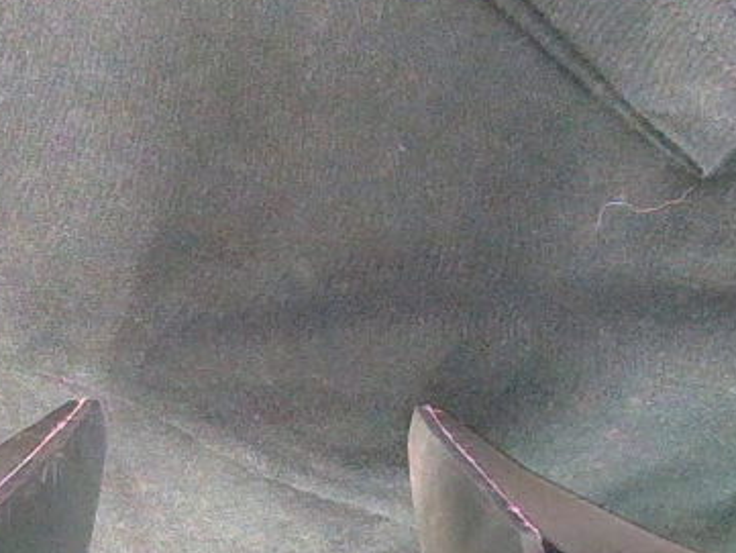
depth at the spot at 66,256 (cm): 15.0
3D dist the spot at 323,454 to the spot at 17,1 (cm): 10.5
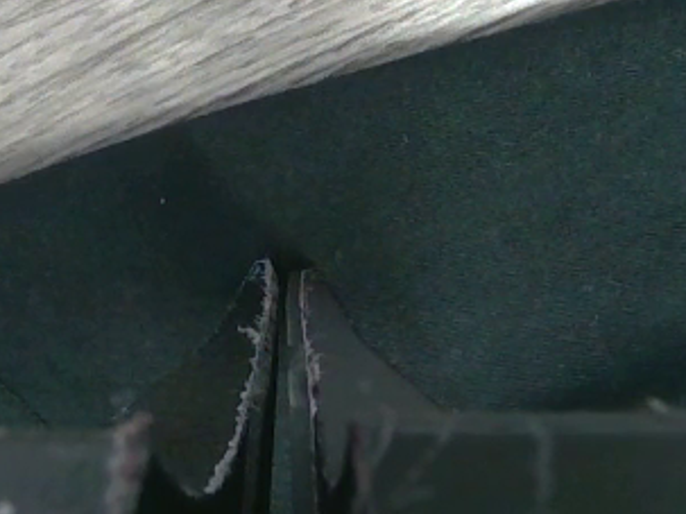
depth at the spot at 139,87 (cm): 13.7
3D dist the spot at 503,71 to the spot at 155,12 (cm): 5.4
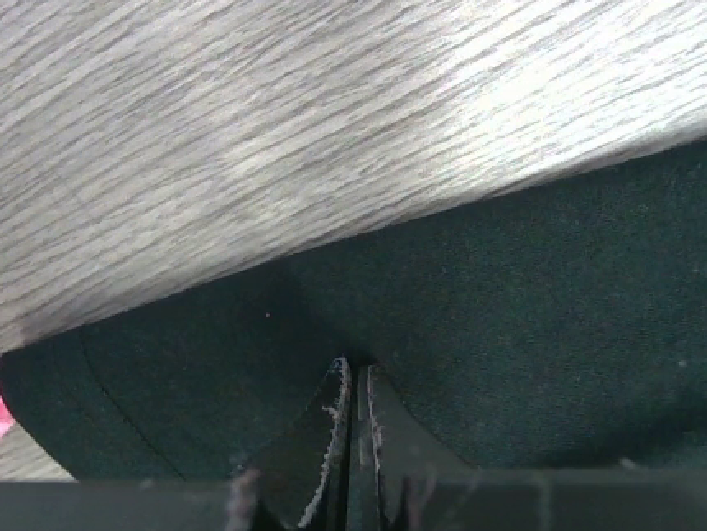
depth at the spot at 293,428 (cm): 10.3
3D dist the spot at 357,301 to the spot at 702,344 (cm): 7.6
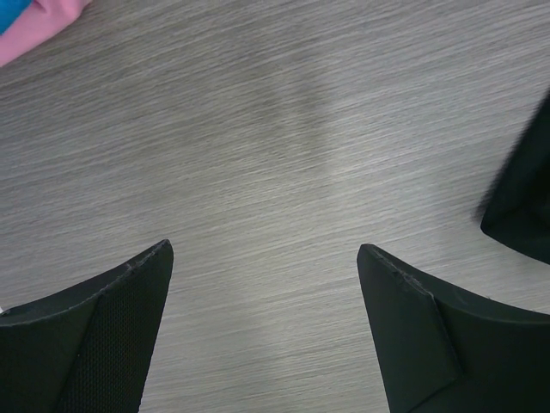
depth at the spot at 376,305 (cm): 12.6
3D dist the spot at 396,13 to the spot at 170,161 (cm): 19.4
